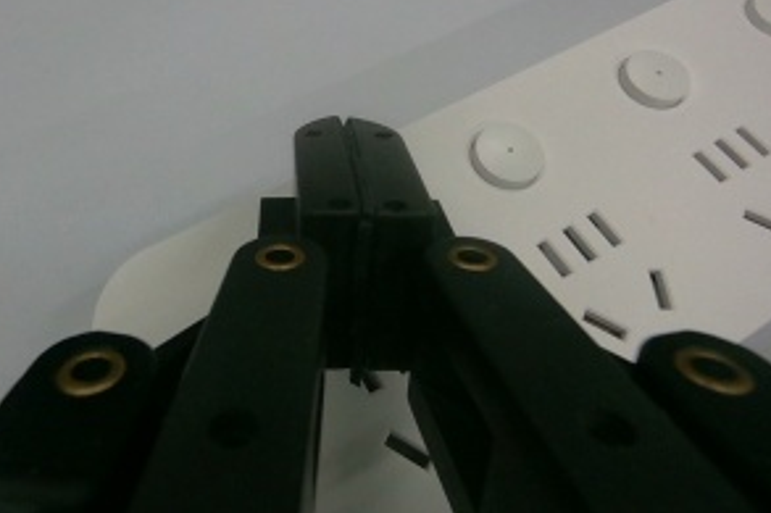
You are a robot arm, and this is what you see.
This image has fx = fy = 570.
If every pixel's x is replaced by the image width minus x, which side of the round switch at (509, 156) does the power strip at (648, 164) land on, left or right? Return JSON. -> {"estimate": "left"}
If one person said the round switch is left of the power strip and another said the power strip is left of the round switch, which claim would be wrong, the first claim or the second claim? Return JSON. -> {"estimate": "the second claim"}
